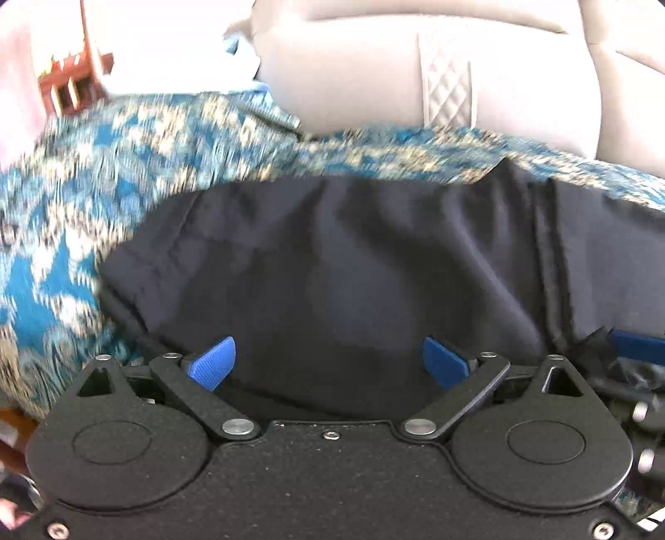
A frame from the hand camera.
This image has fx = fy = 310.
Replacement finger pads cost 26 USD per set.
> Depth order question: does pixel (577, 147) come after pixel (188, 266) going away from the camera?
Yes.
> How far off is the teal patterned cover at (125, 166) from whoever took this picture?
Depth: 0.279 meters.
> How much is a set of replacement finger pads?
A set of replacement finger pads costs 26 USD.
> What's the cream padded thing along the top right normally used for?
leaning back against
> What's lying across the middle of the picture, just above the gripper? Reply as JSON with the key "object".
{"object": "dark cloth"}
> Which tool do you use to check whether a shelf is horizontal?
a spirit level
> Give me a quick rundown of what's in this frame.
A piece of dark cloth is spread out on a blue and cream patterned cover, with a pale padded backrest behind it. The black gripper with blue finger pads fills the bottom of the view.
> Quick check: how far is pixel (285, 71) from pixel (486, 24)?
About 0.395 meters.
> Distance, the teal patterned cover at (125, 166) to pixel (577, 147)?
Looks like 0.730 meters.
